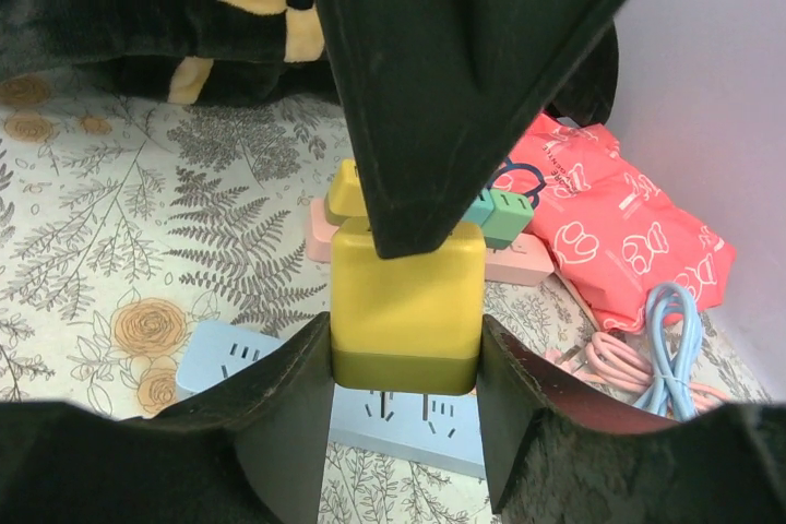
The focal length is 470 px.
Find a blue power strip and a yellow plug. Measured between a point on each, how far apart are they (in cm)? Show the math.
Blue power strip: at (420, 428), depth ≈ 28.5 cm
Yellow plug: at (407, 300), depth ≈ 12.0 cm
Gap in the image plane ≈ 8.9 cm
Depth gap = 28.5 - 12.0 = 16.5 cm
Distance = sqrt(gap in the image plane^2 + depth gap^2) = sqrt(8.9^2 + 16.5^2) = 18.7 cm
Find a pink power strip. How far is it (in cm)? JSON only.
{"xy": [520, 264], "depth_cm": 42.0}
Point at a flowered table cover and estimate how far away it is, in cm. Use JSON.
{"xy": [124, 202], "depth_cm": 31.9}
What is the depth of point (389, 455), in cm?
29.6
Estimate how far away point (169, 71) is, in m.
0.36
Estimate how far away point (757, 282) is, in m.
0.54
